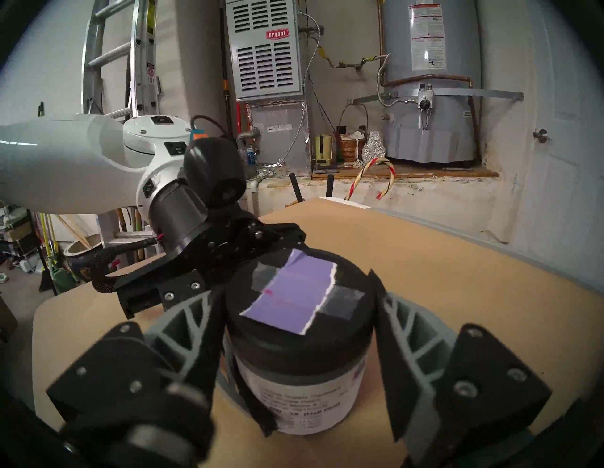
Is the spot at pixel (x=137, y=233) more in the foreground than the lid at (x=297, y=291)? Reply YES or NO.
NO
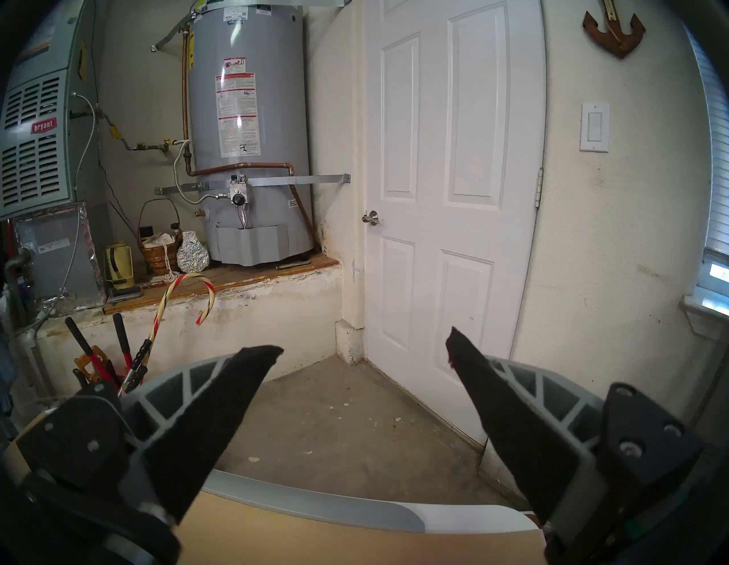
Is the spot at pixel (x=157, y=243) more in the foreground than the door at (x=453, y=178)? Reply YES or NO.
NO
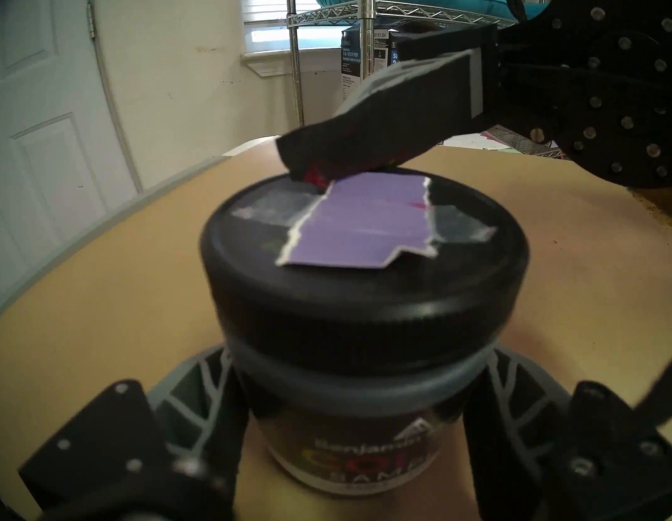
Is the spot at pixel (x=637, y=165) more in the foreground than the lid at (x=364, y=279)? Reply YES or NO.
NO
